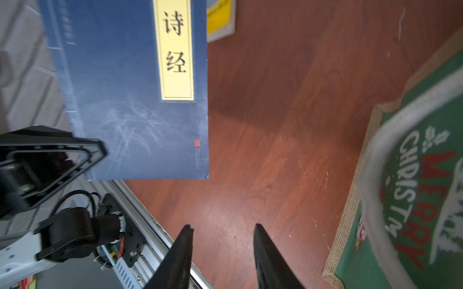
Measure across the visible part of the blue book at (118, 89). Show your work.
Actual size ≈ 13.7 cm
Edges: (61, 90), (207, 88)
Size in pixels = √((207 - 61)² + (90 - 88)²) = 146 px
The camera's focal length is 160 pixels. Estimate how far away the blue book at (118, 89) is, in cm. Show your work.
Depth = focal length × actual size / size in pixels = 160 × 13.7 / 146 = 15.0 cm
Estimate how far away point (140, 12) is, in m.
0.142
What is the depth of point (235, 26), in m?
0.398
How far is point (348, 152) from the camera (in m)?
0.253
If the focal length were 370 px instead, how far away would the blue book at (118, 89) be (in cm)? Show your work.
Depth = focal length × actual size / size in pixels = 370 × 13.7 / 146 = 34.7 cm
